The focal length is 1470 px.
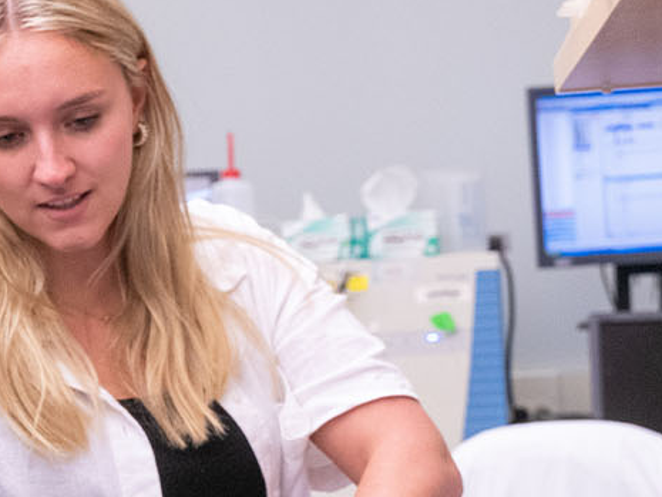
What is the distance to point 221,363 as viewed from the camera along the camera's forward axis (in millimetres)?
1398

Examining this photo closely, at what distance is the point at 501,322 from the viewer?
10.1 ft

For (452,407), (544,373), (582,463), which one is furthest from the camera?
(544,373)

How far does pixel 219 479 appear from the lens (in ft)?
4.43

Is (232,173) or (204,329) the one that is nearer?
(204,329)

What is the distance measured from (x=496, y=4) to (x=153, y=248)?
240 cm

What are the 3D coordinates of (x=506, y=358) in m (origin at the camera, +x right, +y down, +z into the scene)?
(0.39, 0.24, 3.30)

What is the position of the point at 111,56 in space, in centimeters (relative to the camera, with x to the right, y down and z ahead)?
(-21, -18, 138)

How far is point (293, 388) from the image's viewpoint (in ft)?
4.75

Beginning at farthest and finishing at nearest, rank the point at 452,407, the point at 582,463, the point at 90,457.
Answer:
the point at 452,407 → the point at 582,463 → the point at 90,457

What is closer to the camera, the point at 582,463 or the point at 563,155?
the point at 582,463

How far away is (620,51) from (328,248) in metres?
2.02

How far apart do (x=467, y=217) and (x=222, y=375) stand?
209 centimetres

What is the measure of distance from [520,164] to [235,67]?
759mm

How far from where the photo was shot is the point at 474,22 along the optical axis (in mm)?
3714

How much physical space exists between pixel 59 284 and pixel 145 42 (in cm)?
26

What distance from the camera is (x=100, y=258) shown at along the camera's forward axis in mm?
1485

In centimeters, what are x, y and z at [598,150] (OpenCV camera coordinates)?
(59, -22, 328)

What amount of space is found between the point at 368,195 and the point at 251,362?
198 centimetres

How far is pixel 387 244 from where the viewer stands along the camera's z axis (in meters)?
3.17

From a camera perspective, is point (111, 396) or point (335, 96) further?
point (335, 96)

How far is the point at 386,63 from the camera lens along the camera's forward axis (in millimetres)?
3724

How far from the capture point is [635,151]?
10.7 feet
